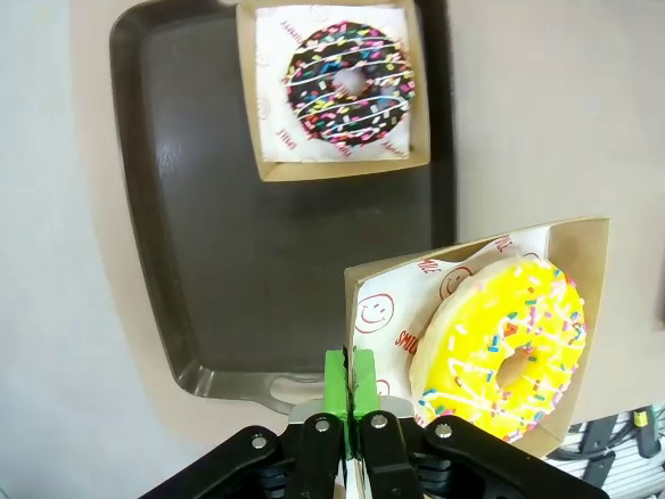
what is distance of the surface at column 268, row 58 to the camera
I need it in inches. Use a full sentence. Along the camera's viewing axis, the surface at column 268, row 58 is 11.4 in out.
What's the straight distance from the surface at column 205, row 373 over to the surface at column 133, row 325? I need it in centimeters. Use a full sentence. Measured point to point, the surface at column 205, row 373 and the surface at column 133, row 325 are 9.7 cm apart.
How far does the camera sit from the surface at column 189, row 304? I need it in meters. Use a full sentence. The estimated depth of the surface at column 189, row 304 from the camera is 0.400 m.
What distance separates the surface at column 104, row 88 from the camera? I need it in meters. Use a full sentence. The camera is separated from the surface at column 104, row 88 by 0.334 m.
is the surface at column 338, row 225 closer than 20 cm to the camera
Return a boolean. false
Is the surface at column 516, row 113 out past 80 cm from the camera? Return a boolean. false
